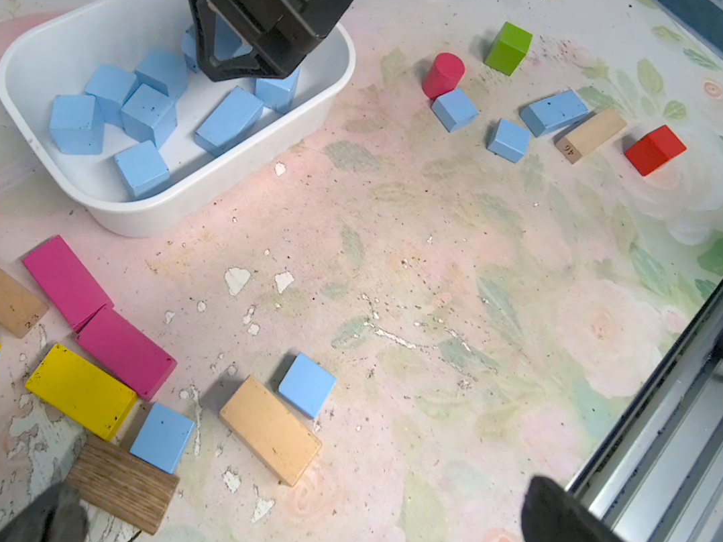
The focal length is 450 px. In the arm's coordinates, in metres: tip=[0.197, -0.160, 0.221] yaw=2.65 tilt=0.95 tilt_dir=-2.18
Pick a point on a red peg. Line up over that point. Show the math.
Red peg: at (443, 74)
Spot straight below the gripper: (246, 478)
Offset right in the image ≈ 0.163 m
Offset up in the image ≈ 0.304 m
Image right, in the arm's axes = (cos(yaw), sin(yaw)) = (cos(2.65), sin(2.65)) = (-0.882, 0.472)
Image up, in the arm's axes = (-sin(yaw), cos(yaw)) = (-0.472, -0.882)
Move = offset right × image right + offset up × image up = 0.163 × (-0.882, 0.472) + 0.304 × (-0.472, -0.882) = (-0.287, -0.191) m
Goal = tip + move = (0.197, -0.160) + (-0.287, -0.191) = (-0.090, -0.351) m
Length of the move = √((-0.287)² + (-0.191)²) = 0.345 m
Lined up before the move (within 0.02 m)? 0.345 ≥ 0.02, so no
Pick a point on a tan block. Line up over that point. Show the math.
Tan block: at (269, 430)
Spot straight below the gripper: (246, 478)
Offset right in the image ≈ 0.011 m
Offset up in the image ≈ 0.023 m
Image right, in the arm's axes = (cos(yaw), sin(yaw)) = (cos(2.65), sin(2.65)) = (-0.882, 0.472)
Image up, in the arm's axes = (-sin(yaw), cos(yaw)) = (-0.472, -0.882)
Move = offset right × image right + offset up × image up = 0.011 × (-0.882, 0.472) + 0.023 × (-0.472, -0.882) = (-0.021, -0.015) m
Goal = tip + move = (0.197, -0.160) + (-0.021, -0.015) = (0.176, -0.175) m
Length of the move = √((-0.021)² + (-0.015)²) = 0.026 m
Lined up before the move (within 0.02 m)? 0.026 ≥ 0.02, so no
